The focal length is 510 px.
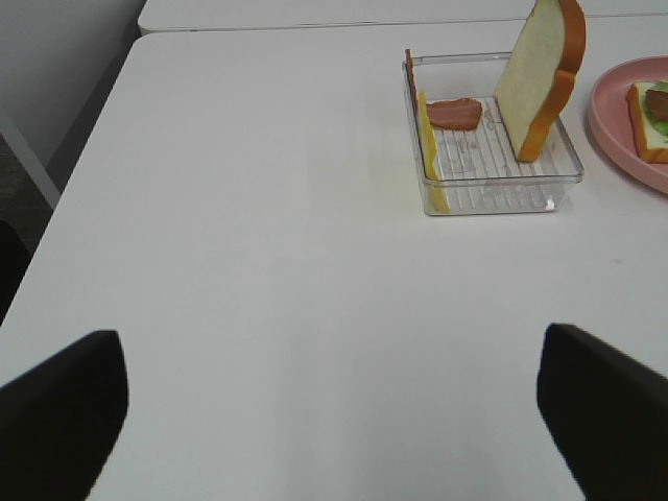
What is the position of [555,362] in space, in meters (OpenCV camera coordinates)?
(0.049, 0.029, 0.113)

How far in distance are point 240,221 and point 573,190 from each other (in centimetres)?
31.1

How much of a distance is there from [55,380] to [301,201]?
1.306 ft

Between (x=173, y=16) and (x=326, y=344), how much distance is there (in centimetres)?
55.3

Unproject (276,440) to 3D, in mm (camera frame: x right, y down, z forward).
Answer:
(-37, 142, 344)

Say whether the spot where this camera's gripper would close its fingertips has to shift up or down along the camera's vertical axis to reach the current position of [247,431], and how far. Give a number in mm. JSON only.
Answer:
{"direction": "down", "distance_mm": 106}

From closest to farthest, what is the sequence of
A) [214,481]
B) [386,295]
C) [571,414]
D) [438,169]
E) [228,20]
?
1. [571,414]
2. [214,481]
3. [386,295]
4. [438,169]
5. [228,20]

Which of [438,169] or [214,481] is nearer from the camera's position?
[214,481]

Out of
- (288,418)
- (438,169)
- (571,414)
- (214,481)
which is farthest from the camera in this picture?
(438,169)

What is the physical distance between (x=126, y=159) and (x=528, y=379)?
42.8cm

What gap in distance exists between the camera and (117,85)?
0.622 metres

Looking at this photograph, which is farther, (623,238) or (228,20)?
(228,20)

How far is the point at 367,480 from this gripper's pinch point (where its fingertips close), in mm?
242

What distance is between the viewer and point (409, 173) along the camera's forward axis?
50.6 centimetres

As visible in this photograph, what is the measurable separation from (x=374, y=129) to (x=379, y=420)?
0.309 metres

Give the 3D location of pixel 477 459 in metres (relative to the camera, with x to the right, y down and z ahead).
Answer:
(0.093, 0.148, 0.331)

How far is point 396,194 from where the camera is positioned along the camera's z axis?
1.602 ft

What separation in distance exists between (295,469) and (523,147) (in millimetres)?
350

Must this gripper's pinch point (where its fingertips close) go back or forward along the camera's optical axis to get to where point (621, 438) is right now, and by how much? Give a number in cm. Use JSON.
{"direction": "back", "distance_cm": 2.9}

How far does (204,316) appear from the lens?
16.12 inches

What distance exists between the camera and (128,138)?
1.824ft

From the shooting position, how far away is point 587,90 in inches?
22.86

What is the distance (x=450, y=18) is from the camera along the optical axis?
69.1cm

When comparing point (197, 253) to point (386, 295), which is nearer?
point (386, 295)

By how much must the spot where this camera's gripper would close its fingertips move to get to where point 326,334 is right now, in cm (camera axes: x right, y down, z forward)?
(-0.4, 5.0, 27.4)

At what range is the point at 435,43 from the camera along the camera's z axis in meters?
0.653

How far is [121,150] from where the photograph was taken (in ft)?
1.784
